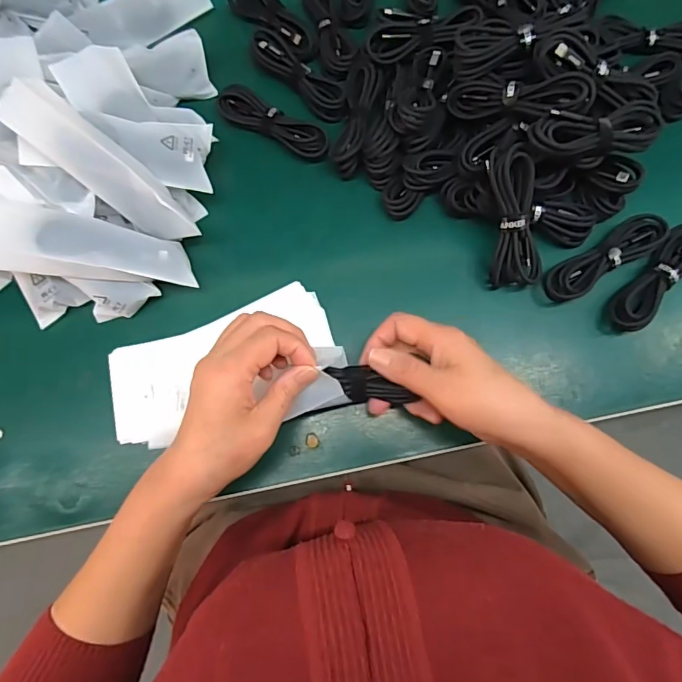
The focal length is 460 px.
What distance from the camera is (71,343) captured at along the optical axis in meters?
0.398

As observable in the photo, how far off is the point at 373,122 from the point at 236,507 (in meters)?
0.375

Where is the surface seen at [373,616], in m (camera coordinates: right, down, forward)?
(0.015, 0.128, 0.224)

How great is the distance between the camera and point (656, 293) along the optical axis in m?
0.383

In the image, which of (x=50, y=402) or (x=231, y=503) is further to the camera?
(x=231, y=503)

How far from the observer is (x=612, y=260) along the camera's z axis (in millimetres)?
387

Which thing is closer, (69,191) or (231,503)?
(69,191)

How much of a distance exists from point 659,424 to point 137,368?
1.146 m

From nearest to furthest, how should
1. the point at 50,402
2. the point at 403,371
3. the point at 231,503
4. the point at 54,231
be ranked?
1. the point at 403,371
2. the point at 54,231
3. the point at 50,402
4. the point at 231,503

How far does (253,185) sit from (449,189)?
179 millimetres

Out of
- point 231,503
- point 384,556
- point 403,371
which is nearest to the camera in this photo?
point 384,556

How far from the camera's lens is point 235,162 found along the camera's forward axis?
16.89 inches

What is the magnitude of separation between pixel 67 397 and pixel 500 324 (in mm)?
371

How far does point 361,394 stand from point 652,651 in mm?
210

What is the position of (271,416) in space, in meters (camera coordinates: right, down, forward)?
(-0.045, 0.048, 0.306)

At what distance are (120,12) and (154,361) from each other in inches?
13.50

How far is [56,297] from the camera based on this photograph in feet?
1.260

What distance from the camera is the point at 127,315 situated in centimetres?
39.7

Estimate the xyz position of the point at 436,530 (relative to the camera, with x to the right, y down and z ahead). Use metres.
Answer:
(0.054, 0.106, 0.267)

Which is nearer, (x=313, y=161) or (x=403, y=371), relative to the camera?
(x=403, y=371)

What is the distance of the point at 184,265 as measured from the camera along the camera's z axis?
0.387 m

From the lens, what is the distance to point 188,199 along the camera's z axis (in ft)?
1.349

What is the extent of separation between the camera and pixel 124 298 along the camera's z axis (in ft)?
1.267
